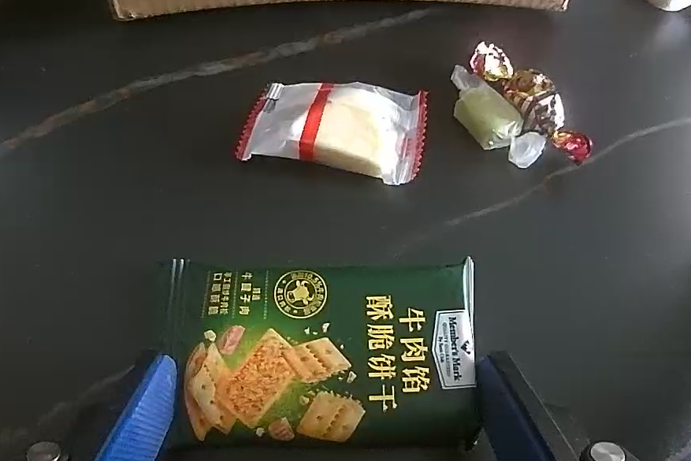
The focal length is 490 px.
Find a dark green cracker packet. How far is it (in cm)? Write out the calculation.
Position in the image: (362, 355)
Edge pixels: (321, 267), (321, 444)
Apparent size = 444 − 267 = 177 px
Actual size ≈ 4.6 cm
Depth = focal length × actual size ÷ apparent size = 490 × 4.6 ÷ 177 = 12.7 cm
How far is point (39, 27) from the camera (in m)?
0.20
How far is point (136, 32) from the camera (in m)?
0.20
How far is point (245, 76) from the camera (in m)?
0.18
